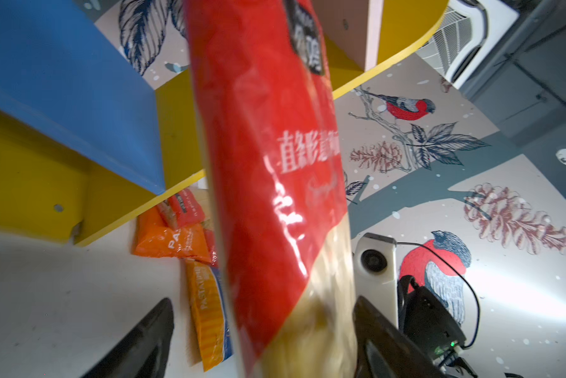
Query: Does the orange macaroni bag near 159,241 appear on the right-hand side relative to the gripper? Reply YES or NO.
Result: NO
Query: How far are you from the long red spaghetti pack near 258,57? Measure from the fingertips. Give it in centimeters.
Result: around 9.2 cm
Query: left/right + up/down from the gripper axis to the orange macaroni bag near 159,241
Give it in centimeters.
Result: left 18.1 cm / down 17.1 cm
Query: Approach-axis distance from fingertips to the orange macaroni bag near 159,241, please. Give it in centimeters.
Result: around 24.0 cm
